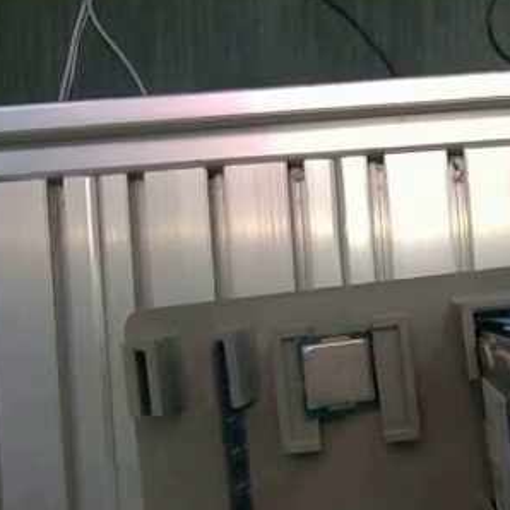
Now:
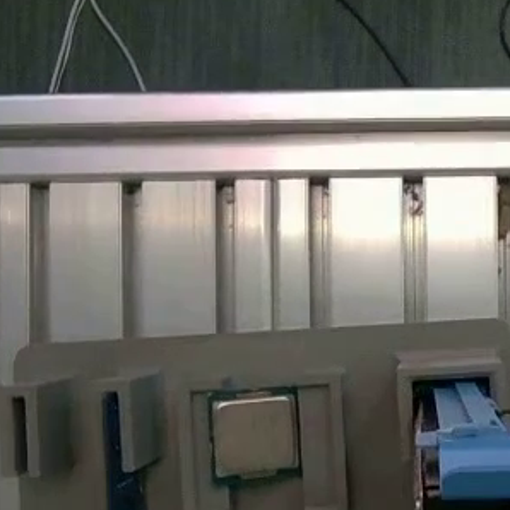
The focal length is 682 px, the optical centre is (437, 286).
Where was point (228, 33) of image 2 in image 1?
[227, 43]
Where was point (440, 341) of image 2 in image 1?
[488, 286]
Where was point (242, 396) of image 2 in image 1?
[325, 340]
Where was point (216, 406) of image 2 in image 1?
[304, 350]
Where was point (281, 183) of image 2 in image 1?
[343, 162]
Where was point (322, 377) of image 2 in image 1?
[392, 320]
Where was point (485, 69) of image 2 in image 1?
[475, 64]
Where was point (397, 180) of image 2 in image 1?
[442, 153]
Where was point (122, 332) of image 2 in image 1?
[214, 296]
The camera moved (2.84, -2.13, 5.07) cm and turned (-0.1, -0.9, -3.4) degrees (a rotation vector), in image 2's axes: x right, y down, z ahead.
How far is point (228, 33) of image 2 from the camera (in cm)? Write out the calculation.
In image 1: (227, 43)
Lens distortion: small
Without the rotation = (227, 43) rotated by (0.1, 0.9, 3.4) degrees = (253, 31)
Shift in x = 253 - 228 = 25 px
Pixels from centre = 253 - 437 = -184 px
Depth = (focal length · move right - pixels from centre · move ahead) / shift = (682 · 2.84 - (-184) · 5.07) / 25 = (1936.88 - (-932.88)) / 25 = 2869.76 / 25 = 114.8 cm
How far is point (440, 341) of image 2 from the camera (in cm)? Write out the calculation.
In image 1: (488, 286)
Lens distortion: small
Without the rotation = (488, 286) rotated by (0.1, 0.9, 3.4) degrees = (499, 288)
Shift in x = 499 - 440 = 59 px
Pixels from centre = 499 - 437 = 62 px
Depth = (focal length · move right - pixels from centre · move ahead) / shift = (682 · 2.84 - 62 · 5.07) / 59 = (1936.88 - 314.34) / 59 = 1622.54 / 59 = 27.5 cm
